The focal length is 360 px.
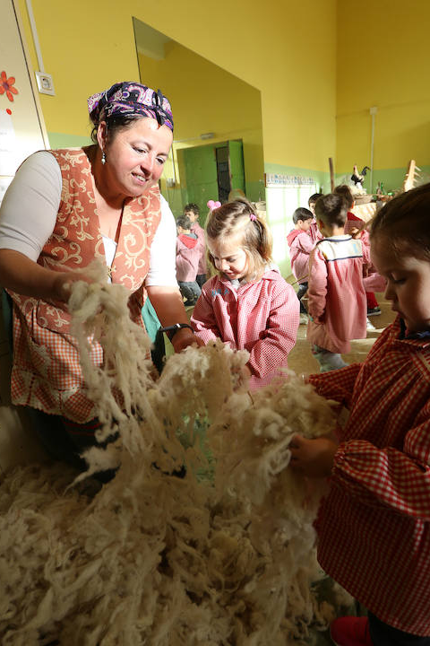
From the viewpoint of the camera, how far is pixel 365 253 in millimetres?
2357

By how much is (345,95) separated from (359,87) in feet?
0.83

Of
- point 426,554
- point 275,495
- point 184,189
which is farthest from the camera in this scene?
point 184,189

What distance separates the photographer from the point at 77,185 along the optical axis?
104 cm

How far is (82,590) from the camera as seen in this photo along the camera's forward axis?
3.09ft

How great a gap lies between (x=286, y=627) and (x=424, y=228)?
3.48 ft

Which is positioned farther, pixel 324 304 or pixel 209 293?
pixel 324 304

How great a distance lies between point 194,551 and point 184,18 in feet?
9.50

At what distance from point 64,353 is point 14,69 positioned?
3.17ft

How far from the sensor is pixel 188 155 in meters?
2.55

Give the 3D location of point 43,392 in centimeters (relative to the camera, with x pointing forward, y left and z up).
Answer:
(117, 54, -22)

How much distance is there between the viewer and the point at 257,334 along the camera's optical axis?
56.8 inches

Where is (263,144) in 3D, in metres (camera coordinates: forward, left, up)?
(3.66, -0.50, 1.80)

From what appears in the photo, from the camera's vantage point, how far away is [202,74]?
257 centimetres

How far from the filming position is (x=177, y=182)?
2459mm

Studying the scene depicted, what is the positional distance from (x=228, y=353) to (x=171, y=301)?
20.0 inches

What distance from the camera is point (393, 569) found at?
0.67 meters

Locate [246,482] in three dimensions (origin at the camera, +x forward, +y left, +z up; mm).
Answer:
(712, -64, -314)

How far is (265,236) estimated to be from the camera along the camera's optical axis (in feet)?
4.63

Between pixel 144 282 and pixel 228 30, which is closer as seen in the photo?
pixel 144 282

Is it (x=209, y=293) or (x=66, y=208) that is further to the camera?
(x=209, y=293)

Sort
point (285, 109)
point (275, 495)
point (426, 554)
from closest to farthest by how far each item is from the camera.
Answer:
point (426, 554) < point (275, 495) < point (285, 109)

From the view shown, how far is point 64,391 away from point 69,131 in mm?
1165
